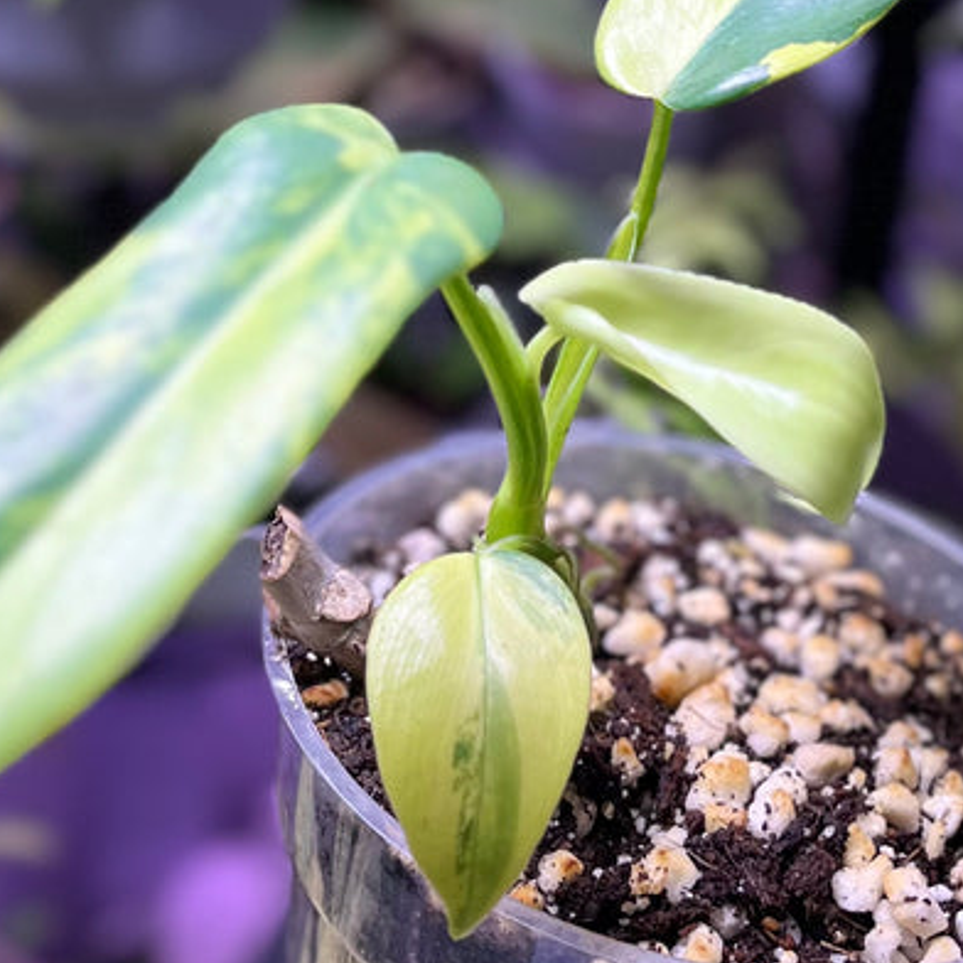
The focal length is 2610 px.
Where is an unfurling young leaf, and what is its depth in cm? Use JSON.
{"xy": [475, 716], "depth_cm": 30.5}
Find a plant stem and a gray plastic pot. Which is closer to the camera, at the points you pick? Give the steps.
Plant stem: at (625, 254), depth ≈ 35.2 cm
Gray plastic pot: at (124, 3), depth ≈ 71.7 cm
Compare the depths: 35.2 < 71.7
Answer: plant stem
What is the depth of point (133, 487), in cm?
27.8
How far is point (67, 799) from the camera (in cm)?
82.5
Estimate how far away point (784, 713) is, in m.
0.361
